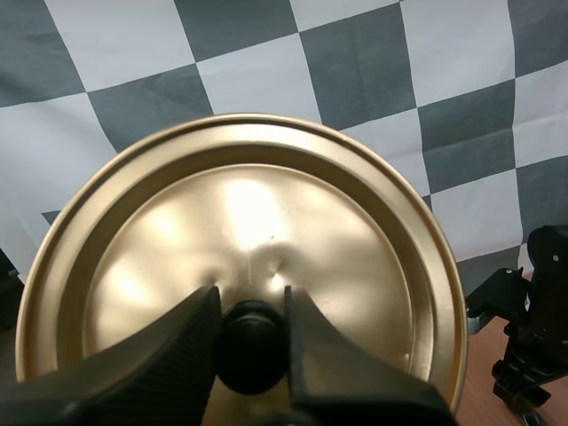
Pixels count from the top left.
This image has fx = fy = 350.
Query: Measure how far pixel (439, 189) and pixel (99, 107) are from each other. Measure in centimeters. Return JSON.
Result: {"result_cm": 55.8}
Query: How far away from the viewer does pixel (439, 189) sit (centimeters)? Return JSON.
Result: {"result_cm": 60.3}
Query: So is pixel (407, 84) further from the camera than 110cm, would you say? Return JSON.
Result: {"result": false}
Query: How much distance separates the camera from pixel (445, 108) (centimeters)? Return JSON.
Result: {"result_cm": 55.2}
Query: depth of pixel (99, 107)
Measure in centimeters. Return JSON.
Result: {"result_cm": 49.2}
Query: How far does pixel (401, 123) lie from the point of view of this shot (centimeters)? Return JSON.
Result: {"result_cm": 55.6}
